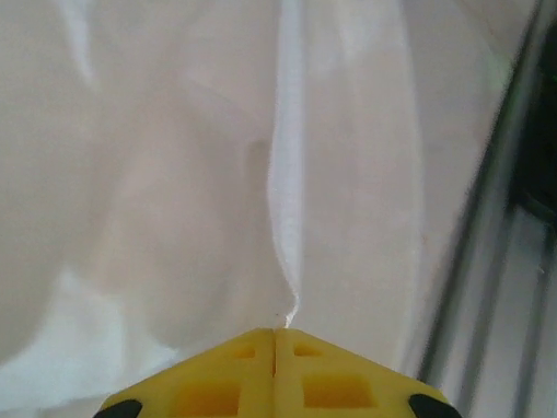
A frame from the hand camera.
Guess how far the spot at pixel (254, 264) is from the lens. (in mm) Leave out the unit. 192
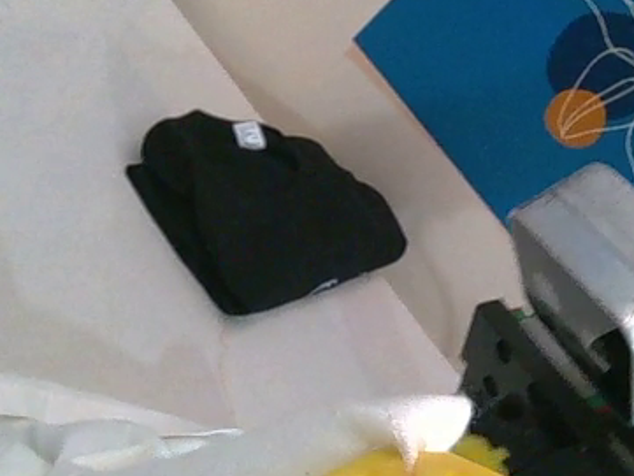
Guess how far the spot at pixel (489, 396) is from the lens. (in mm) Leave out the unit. 196
